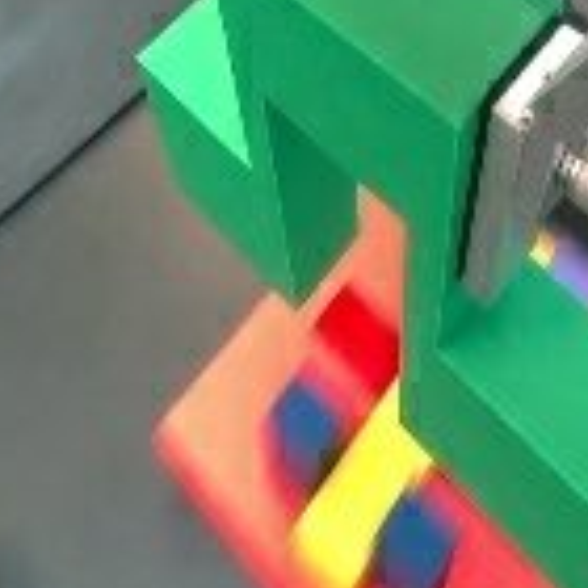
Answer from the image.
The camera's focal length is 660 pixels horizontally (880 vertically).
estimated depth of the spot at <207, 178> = 19.9 centimeters
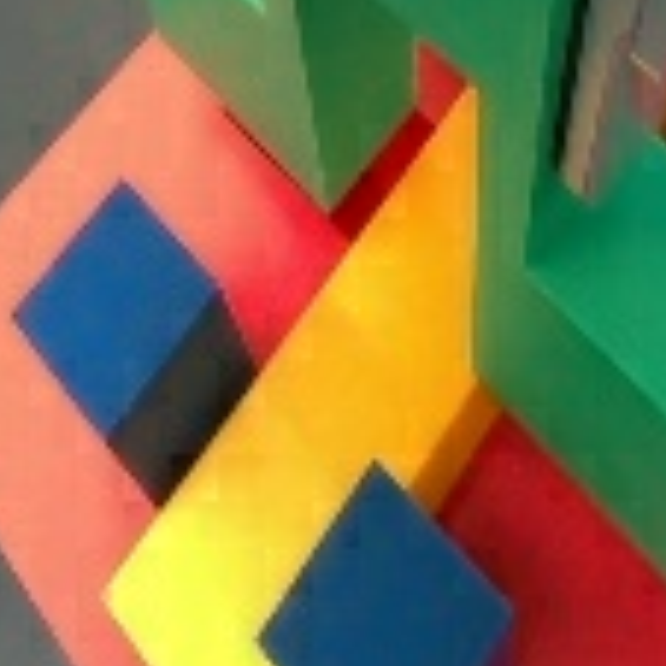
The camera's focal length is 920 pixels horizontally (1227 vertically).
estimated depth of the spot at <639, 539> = 17.6 centimeters
